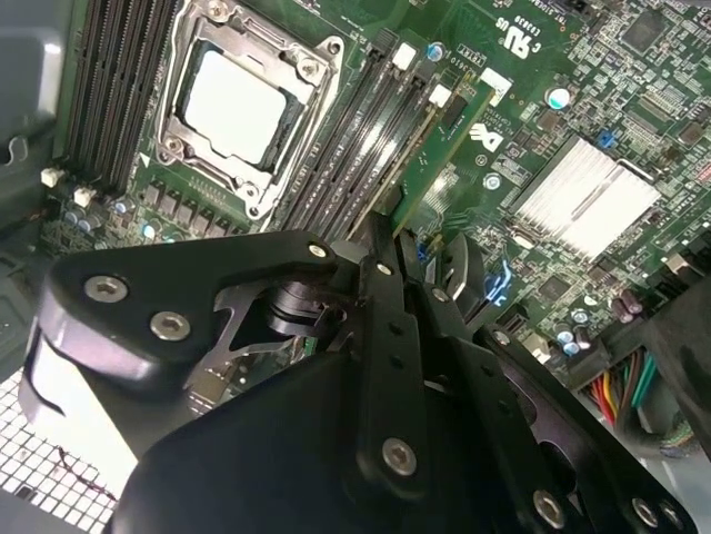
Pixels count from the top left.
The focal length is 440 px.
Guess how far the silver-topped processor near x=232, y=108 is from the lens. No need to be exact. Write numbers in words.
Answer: Twenty-one centimetres
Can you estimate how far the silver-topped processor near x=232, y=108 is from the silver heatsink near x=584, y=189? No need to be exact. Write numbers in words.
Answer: Sixteen centimetres
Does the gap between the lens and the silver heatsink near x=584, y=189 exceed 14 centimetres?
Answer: Yes
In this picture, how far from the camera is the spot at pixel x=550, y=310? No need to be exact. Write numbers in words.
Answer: Twenty-three centimetres
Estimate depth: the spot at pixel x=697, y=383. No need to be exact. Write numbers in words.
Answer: Sixteen centimetres
